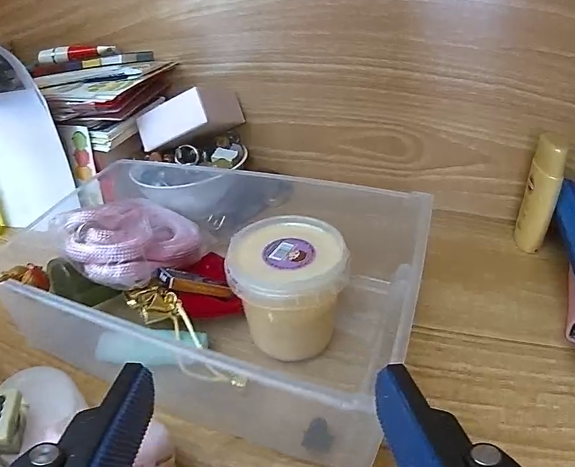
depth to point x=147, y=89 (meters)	0.359
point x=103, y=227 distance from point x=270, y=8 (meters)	0.237
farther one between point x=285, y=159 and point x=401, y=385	point x=285, y=159
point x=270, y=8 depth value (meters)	0.332
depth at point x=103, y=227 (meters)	0.249
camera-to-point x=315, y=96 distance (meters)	0.367
